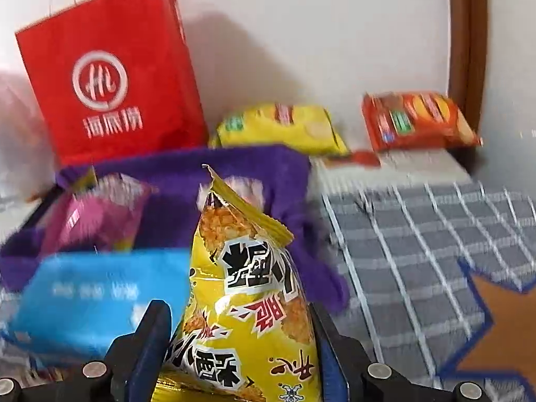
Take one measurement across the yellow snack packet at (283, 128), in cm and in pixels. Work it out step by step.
Physical span ~ 16.8 cm
Opposite edges: (219, 126), (336, 131)
Span in pixels = sqrt((336 - 219)**2 + (131 - 126)**2) = 117 px
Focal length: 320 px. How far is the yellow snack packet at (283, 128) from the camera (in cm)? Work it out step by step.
Depth = focal length * physical span / span in pixels = 320 * 16.8 / 117 = 45.9 cm
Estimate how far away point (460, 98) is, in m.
0.454
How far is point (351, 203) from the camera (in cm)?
33.3
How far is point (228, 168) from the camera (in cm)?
41.0
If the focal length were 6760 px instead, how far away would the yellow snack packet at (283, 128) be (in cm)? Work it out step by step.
Depth = focal length * physical span / span in pixels = 6760 * 16.8 / 117 = 970.7 cm
